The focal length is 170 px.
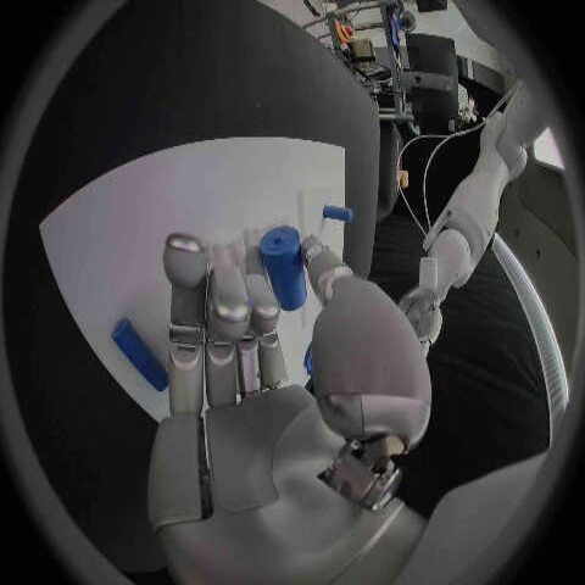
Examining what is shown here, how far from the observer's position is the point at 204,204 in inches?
4.23

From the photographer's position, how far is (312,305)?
0.892 feet

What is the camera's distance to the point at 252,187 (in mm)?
136

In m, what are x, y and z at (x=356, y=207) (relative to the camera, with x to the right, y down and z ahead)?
(0.169, -0.170, 0.375)

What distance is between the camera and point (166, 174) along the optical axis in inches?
3.15

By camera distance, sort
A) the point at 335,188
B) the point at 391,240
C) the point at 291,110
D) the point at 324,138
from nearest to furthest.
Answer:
the point at 291,110 < the point at 324,138 < the point at 335,188 < the point at 391,240

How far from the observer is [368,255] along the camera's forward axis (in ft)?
2.03

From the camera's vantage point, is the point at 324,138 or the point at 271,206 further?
the point at 324,138

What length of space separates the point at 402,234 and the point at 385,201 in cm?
79.6

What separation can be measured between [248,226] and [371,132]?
0.49 meters

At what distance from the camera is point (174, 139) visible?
77 millimetres

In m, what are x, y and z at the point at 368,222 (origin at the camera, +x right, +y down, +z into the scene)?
(0.274, -0.193, 0.512)

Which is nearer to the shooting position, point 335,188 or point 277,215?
point 277,215

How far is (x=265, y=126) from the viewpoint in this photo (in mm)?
130

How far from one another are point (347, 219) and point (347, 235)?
0.537 ft

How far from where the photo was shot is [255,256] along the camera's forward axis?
0.521 feet

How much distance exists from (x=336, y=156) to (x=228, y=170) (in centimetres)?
20.9
